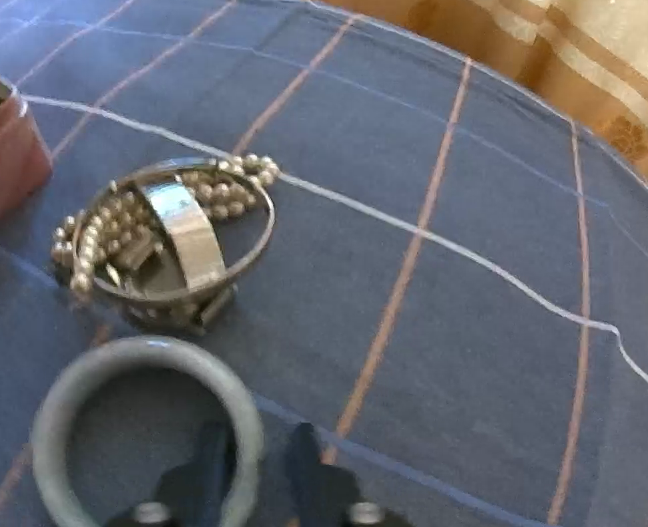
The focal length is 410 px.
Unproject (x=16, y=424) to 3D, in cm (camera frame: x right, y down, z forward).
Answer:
(-10.4, 5.2, 10.2)

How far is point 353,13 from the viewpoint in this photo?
0.283m

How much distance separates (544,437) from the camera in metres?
0.132

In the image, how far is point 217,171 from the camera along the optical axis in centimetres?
16.2

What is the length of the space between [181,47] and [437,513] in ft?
0.932

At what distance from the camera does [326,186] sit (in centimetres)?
17.9

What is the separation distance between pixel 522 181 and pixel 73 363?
0.232m

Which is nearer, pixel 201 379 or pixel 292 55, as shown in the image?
pixel 201 379

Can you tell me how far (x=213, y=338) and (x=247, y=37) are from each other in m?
0.211

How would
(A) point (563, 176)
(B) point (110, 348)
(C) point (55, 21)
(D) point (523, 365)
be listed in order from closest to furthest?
(B) point (110, 348), (D) point (523, 365), (A) point (563, 176), (C) point (55, 21)

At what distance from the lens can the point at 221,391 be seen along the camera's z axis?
11.5 centimetres

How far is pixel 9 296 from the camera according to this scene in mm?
127

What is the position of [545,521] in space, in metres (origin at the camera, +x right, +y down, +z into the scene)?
(0.089, 0.089, 0.115)

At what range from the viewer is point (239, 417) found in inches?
4.36

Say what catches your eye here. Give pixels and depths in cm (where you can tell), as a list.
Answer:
- grey bangle (147, 445)
- grey-green bangle (67, 403)
- blue cloth (502, 310): 15.9 cm

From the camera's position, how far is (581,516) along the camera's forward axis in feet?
0.385

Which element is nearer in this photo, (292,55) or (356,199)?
(356,199)

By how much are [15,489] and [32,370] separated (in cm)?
4.4
